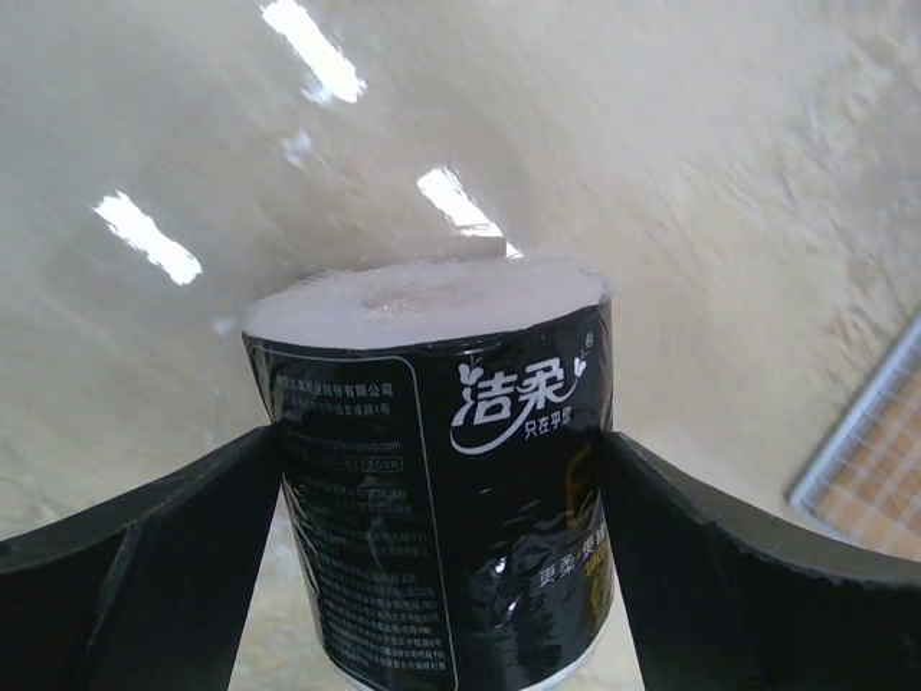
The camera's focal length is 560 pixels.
**Question:** In cm, what are the coordinates of the roll in a camera-aligned frame (x forward, y left, z up) whose origin is the gripper's fingertip point?
**Answer:** (-3.8, -0.2, 1.6)

